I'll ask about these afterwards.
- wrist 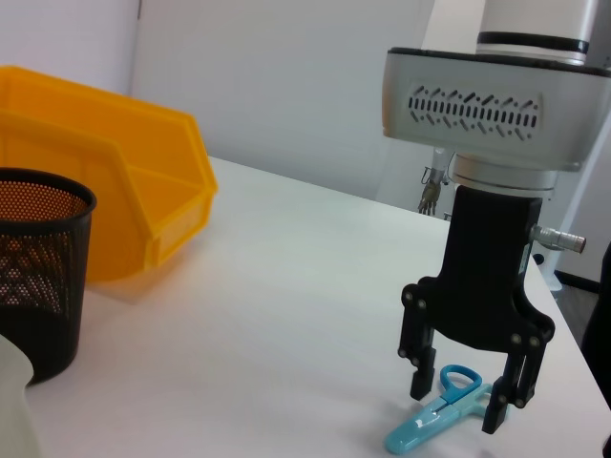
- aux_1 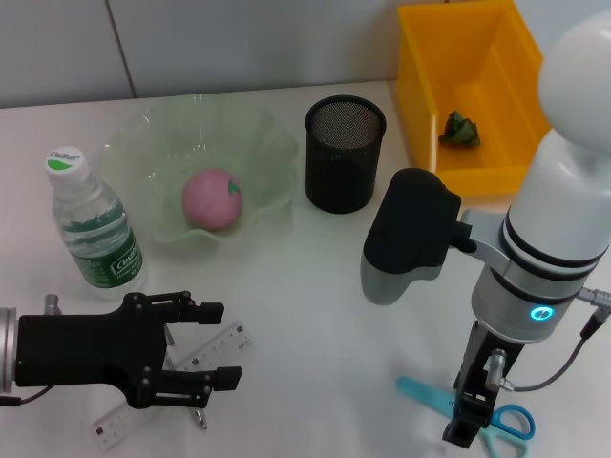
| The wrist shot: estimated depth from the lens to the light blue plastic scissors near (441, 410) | 39.1 cm |
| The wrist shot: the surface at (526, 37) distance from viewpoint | 26.9 cm |
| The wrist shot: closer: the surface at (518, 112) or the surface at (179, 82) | the surface at (518, 112) |
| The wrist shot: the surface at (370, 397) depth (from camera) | 40.2 cm |
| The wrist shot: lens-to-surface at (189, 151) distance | 52.5 cm |
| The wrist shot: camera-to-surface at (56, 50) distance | 64.6 cm |
